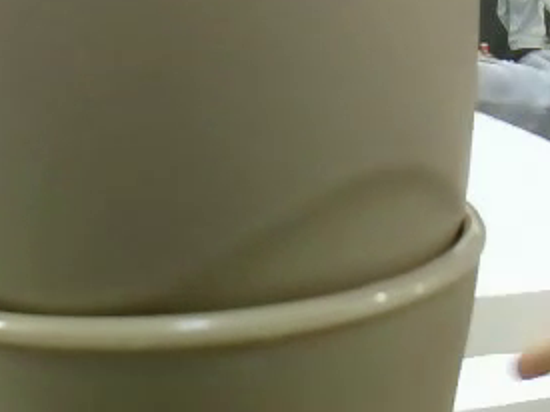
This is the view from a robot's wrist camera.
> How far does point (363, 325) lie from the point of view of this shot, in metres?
I'd estimate 0.066 metres.
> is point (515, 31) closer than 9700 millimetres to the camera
Yes
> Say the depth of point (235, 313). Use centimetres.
Point (235, 313) sits about 6.3 centimetres away.
